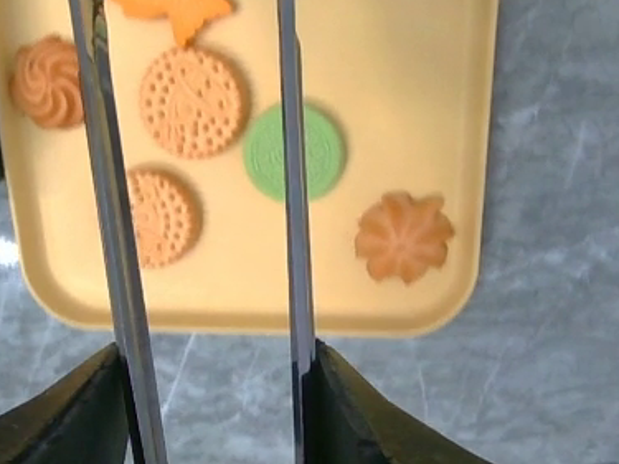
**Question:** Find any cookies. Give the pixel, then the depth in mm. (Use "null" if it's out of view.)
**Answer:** x=192, y=103, 286 millimeters

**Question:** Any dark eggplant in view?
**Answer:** No.

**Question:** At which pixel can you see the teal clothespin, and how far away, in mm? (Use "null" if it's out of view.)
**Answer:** null

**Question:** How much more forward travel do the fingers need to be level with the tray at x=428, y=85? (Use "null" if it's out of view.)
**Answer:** 161 millimeters forward.

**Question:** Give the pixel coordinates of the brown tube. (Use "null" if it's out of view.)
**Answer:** null

